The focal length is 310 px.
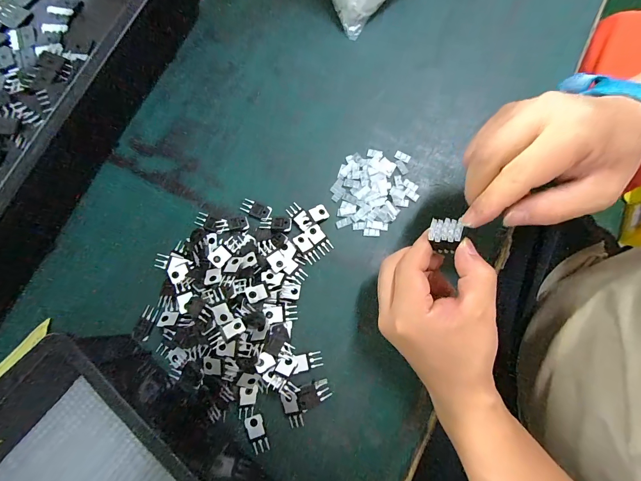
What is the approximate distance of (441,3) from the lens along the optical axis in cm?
70.8

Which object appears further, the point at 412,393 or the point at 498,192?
the point at 412,393

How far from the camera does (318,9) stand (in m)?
0.359

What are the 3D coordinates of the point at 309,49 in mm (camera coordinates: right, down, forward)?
(-12, -222, 355)

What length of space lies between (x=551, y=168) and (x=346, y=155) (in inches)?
7.29

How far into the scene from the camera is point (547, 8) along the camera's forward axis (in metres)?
0.788

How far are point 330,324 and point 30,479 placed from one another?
0.269 meters

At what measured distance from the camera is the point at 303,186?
31.8cm

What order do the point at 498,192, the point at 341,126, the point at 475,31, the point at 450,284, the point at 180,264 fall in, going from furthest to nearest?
1. the point at 475,31
2. the point at 341,126
3. the point at 180,264
4. the point at 450,284
5. the point at 498,192

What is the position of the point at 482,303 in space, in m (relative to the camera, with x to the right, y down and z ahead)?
(0.113, 0.044, 0.213)

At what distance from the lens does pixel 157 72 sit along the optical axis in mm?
352

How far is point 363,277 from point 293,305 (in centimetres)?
7.2

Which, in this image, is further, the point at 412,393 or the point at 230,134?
the point at 230,134

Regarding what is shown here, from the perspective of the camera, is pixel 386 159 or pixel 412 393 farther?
pixel 386 159

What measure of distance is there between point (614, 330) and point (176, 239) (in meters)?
0.411

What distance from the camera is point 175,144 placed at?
1.097 feet

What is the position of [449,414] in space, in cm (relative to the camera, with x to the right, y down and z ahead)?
(9.9, 13.3, 23.3)

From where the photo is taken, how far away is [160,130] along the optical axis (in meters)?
0.337

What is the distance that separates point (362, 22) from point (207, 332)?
1.235 feet

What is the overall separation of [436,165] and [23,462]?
0.451 metres

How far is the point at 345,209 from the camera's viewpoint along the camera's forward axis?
309 mm

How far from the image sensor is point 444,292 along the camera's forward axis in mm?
260

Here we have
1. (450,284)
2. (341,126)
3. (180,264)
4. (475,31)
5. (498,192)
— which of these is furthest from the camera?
(475,31)
